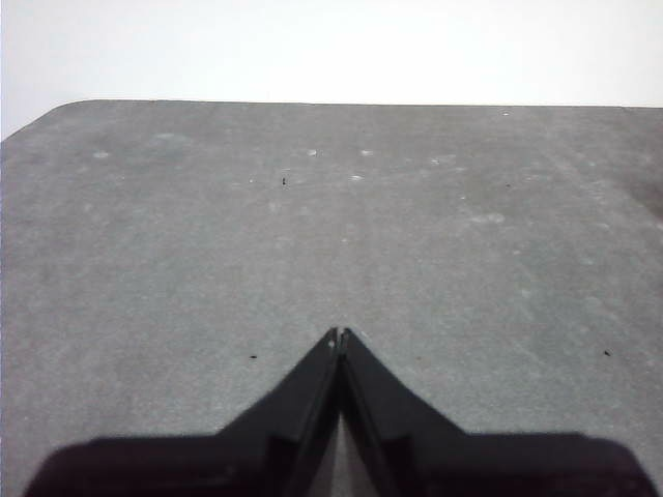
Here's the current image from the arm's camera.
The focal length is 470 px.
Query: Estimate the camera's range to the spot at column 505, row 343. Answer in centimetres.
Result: 29.5 cm, roughly.
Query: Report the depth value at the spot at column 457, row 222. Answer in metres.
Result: It's 0.419 m away.
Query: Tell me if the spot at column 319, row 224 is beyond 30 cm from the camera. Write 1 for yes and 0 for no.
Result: 1
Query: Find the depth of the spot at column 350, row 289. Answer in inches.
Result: About 13.2 in from the camera.
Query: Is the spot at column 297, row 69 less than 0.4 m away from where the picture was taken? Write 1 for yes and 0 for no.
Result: 0
